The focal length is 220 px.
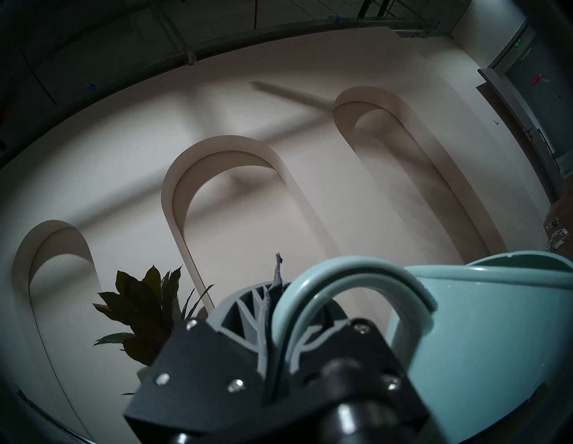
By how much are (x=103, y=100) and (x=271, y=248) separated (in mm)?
1782

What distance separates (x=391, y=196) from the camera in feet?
5.494

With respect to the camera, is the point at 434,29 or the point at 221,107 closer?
the point at 221,107

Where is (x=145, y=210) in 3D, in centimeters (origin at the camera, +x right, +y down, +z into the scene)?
(-81.2, -5.9, 122.8)

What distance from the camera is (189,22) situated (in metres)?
2.549

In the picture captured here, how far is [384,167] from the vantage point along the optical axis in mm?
1756

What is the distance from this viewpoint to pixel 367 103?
1963mm

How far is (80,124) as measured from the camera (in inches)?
53.74

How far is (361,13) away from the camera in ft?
5.614

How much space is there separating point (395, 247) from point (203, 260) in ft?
4.031

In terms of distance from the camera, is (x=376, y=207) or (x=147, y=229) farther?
(x=376, y=207)

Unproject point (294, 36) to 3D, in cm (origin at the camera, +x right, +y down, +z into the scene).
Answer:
(11.5, -180.8, 190.2)

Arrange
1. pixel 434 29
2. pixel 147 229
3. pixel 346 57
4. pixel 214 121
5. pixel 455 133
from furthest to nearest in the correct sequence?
pixel 434 29
pixel 346 57
pixel 455 133
pixel 214 121
pixel 147 229

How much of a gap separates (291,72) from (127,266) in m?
1.848

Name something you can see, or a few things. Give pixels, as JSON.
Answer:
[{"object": "handle", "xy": [351, 270]}]

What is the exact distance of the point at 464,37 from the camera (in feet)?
8.939

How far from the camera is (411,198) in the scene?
1.693 m

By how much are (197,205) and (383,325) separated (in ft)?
4.653
